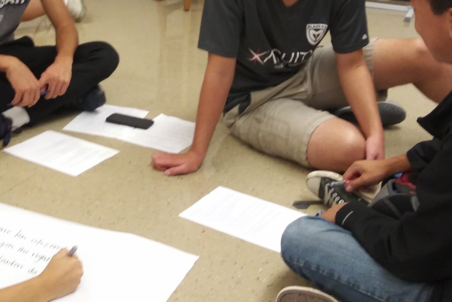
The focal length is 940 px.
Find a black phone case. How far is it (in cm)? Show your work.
Pixel: (130, 120)
Opposite edges: (106, 117), (153, 123)
Apparent size = √((153 - 106)² + (123 - 117)²) = 47 px
True size ≈ 15.1 cm
Distance from the camera = focal length × true size / apparent size = 940 × 15.1 / 47 = 302.0 cm
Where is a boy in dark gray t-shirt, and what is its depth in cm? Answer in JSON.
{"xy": [1, 3], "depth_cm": 291.7}
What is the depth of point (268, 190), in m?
2.62
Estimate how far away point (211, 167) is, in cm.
274.0
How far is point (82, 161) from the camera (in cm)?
274.3
